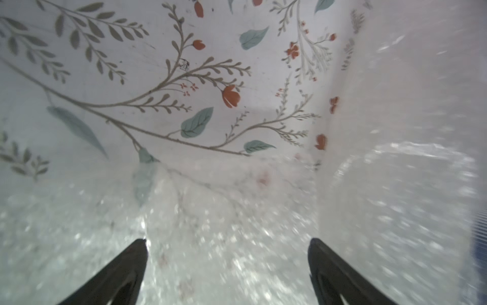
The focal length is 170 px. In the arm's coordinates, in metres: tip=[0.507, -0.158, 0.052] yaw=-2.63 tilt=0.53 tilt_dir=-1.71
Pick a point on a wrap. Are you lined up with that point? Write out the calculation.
Wrap: pixel (211, 250)
Going straight down, the gripper lands at: (213, 213)
Gap right in the image ≈ -0.003 m
Gap up in the image ≈ -0.029 m
Image right, in the arm's axes = (cos(yaw), sin(yaw)) = (cos(-2.63), sin(-2.63)) = (-0.872, -0.490)
Image up, in the arm's axes = (-sin(yaw), cos(yaw)) = (0.490, -0.872)
Move = gap right × image right + gap up × image up = -0.003 × (-0.872, -0.490) + (-0.029) × (0.490, -0.872) = (-0.012, 0.027) m
New position = tip + move = (0.507, -0.158) + (-0.012, 0.027) = (0.495, -0.131) m
Distance to move = √((-0.012)² + 0.027²) = 0.030 m
Lined up (within 0.02 m)? 0.030 ≥ 0.02, so no
